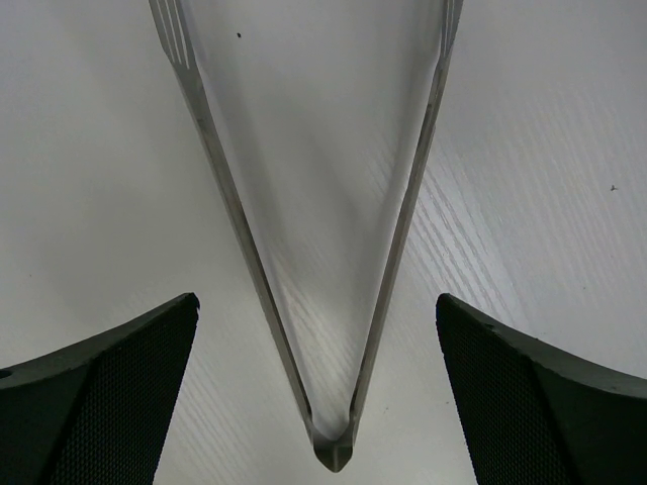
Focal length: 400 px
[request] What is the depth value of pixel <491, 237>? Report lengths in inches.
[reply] 8.3 inches.
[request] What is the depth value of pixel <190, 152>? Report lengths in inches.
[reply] 8.0 inches.
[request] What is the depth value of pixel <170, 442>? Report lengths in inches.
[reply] 9.3 inches.
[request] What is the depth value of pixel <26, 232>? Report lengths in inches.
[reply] 8.4 inches.
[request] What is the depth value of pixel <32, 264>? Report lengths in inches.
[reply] 8.5 inches.
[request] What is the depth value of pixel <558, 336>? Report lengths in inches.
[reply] 8.7 inches.
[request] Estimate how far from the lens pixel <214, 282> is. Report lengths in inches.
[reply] Looks like 8.5 inches.
